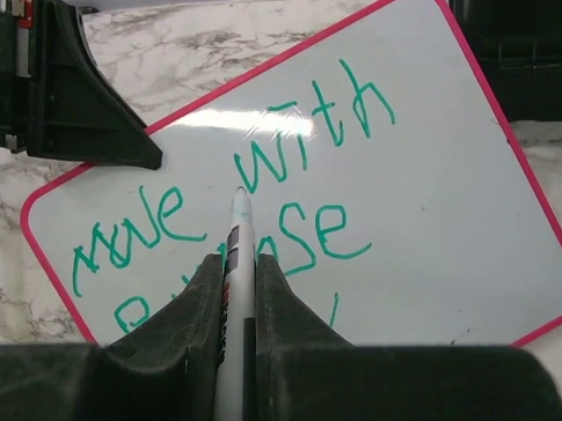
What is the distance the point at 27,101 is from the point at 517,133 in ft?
1.446

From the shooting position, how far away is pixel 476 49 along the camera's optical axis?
385 mm

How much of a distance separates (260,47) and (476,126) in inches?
14.29

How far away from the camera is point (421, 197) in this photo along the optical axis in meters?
0.344

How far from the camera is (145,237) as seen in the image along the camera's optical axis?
0.331m

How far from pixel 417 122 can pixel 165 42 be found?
1.549 ft

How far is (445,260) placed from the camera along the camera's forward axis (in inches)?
13.62

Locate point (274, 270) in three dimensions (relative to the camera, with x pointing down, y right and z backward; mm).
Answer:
(17, -2, -128)

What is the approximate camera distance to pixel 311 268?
342mm

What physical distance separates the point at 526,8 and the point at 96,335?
40.8cm

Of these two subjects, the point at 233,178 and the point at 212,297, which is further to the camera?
the point at 233,178

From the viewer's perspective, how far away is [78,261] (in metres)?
0.329

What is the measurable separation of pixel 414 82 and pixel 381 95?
0.026 meters

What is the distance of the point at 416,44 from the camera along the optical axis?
13.21 inches

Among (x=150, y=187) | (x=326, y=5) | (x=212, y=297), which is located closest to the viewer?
(x=212, y=297)

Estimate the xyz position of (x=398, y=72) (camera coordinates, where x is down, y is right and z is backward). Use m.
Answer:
(-0.102, 0.086, -0.337)

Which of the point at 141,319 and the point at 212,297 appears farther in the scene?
the point at 141,319

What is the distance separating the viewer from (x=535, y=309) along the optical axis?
349mm

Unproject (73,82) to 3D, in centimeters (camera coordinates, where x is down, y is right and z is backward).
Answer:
(-8.5, -13.7, -29.3)

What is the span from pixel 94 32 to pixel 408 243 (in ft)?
2.118

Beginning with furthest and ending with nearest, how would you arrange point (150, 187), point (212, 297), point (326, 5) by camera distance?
point (326, 5)
point (150, 187)
point (212, 297)

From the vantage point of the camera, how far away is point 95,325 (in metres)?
0.334

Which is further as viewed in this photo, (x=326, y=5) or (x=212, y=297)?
(x=326, y=5)
